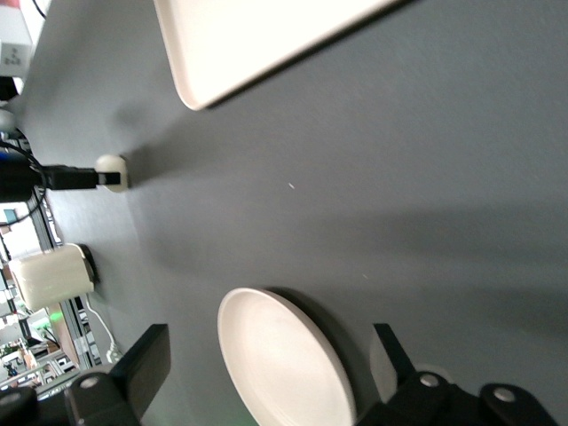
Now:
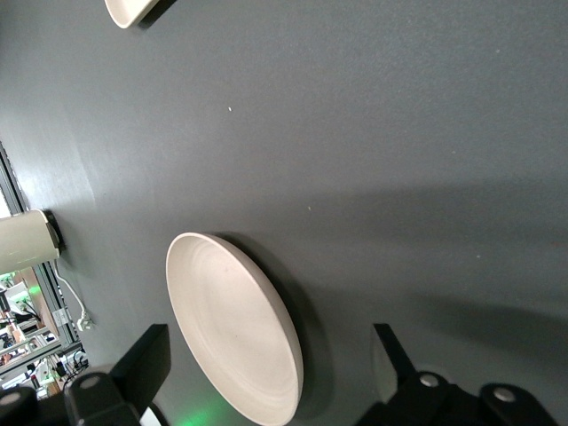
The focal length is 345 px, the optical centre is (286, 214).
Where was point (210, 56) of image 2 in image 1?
[274, 141]
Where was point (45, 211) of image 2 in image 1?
[81, 246]
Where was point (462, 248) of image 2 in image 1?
[509, 325]
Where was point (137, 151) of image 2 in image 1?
[191, 207]
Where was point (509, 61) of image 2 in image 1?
[547, 187]
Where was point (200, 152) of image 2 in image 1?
[257, 217]
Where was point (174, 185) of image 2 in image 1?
[228, 242]
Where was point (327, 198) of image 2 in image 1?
[383, 270]
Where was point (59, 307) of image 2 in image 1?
[81, 335]
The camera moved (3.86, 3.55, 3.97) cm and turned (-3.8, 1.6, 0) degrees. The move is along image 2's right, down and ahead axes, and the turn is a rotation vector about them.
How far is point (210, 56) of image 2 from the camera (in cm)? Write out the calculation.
Match in image 1: (274, 141)
Lens distortion: small
Corrected for the turn = (274, 141) rotated by (3.8, -1.6, 0) degrees = (264, 117)
Shift in y = 117 - 56 = 61 px
Pixels from centre = 117 - 214 = -97 px
Depth = (focal length · move down - pixels from centre · move ahead) / shift = (345 · 3.55 - (-97) · 3.97) / 61 = (1224.75 - (-385.09)) / 61 = 1609.84 / 61 = 26.4 cm
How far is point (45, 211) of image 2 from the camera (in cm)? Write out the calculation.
Match in image 1: (81, 246)
Lens distortion: small
Corrected for the turn = (81, 246) rotated by (3.8, -1.6, 0) degrees = (69, 223)
Shift in x = 69 - 45 = 24 px
Pixels from centre = 69 - 286 = -217 px
Depth = (focal length · move right - pixels from centre · move ahead) / shift = (345 · 3.86 - (-217) · 3.97) / 24 = (1331.7 - (-861.49)) / 24 = 2193.19 / 24 = 91.4 cm
